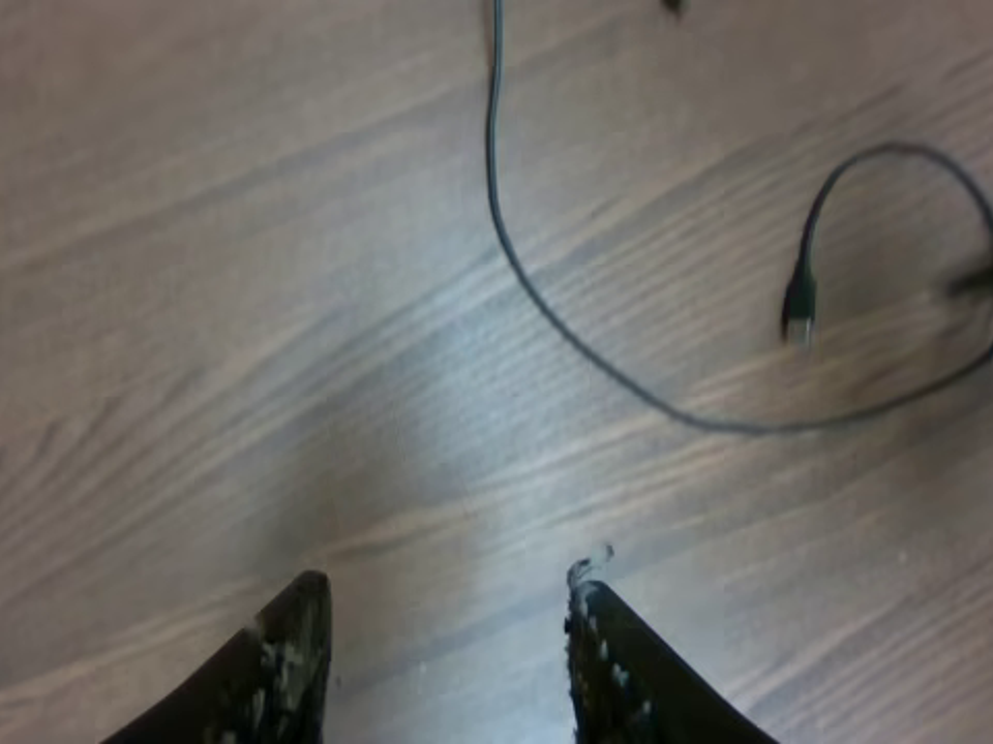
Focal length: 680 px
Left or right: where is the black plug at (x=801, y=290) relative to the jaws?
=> My answer: right.
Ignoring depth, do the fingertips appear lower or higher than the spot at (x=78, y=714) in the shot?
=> In the shot, the fingertips appear higher than the spot at (x=78, y=714).
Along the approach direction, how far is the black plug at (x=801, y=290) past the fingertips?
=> The black plug at (x=801, y=290) is 30.3 centimeters ahead.
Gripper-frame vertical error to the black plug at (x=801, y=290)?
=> It's 5.7 centimeters down.
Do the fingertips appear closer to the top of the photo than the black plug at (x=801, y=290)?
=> No.
